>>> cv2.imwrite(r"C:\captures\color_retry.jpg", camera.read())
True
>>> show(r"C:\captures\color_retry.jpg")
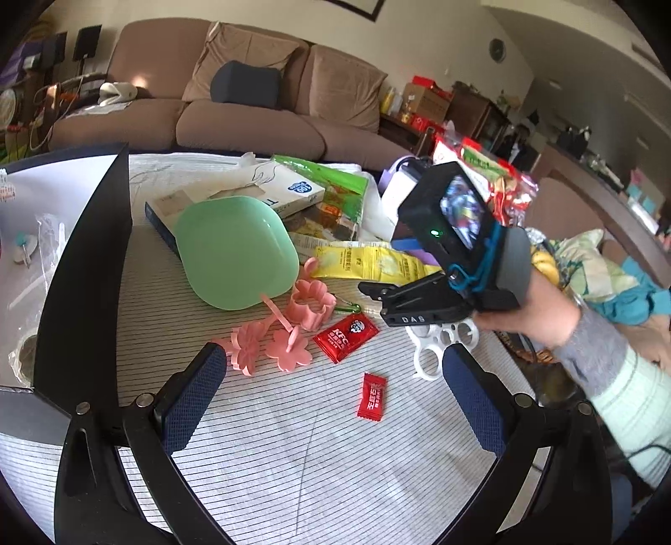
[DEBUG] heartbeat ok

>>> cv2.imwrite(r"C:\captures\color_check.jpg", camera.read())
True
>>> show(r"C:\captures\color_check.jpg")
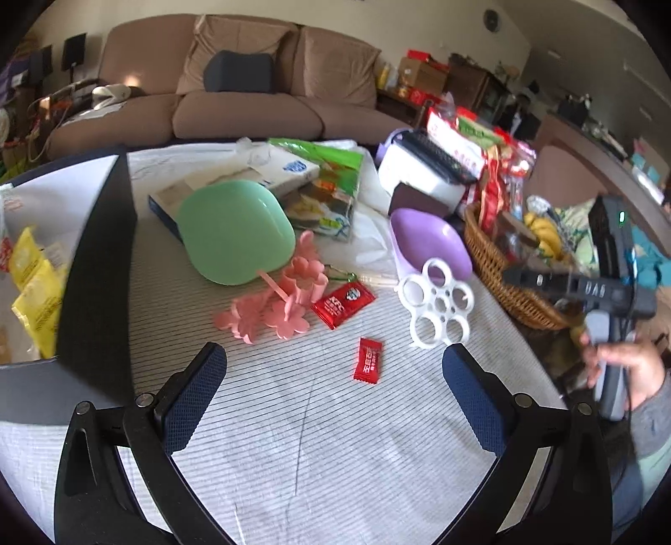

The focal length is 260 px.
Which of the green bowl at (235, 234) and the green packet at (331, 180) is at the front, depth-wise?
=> I'd say the green bowl.
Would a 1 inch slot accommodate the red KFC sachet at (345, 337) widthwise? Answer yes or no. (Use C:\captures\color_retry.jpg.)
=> no
